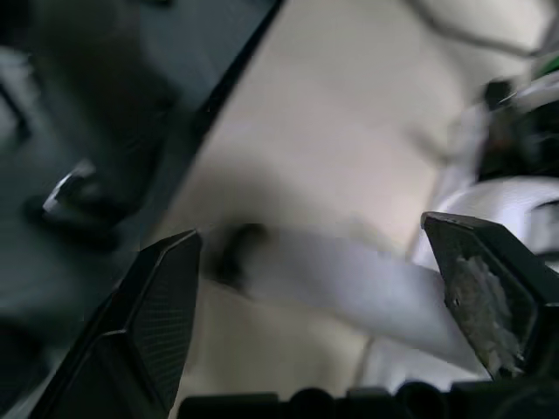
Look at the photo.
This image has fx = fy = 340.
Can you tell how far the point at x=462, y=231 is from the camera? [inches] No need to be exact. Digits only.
3

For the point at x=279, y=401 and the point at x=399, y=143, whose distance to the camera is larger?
point at x=399, y=143

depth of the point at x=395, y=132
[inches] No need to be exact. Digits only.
8

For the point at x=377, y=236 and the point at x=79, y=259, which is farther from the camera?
point at x=79, y=259

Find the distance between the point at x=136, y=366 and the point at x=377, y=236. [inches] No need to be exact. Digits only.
5

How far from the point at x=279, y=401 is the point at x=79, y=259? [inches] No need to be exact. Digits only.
36

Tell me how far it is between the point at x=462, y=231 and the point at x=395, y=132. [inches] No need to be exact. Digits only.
5

